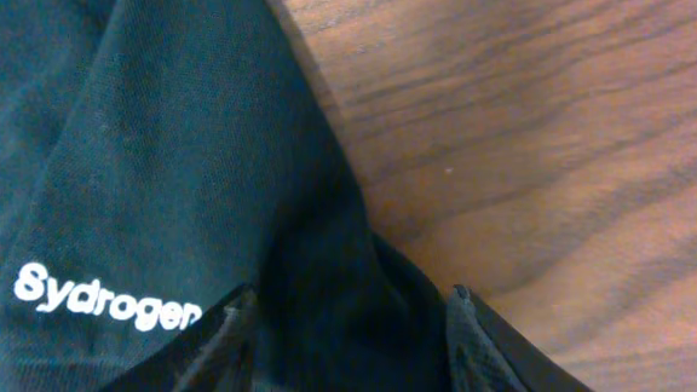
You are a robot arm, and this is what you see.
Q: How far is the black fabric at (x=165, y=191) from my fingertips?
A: The fingertips are 2.5 in from the black fabric at (x=165, y=191).
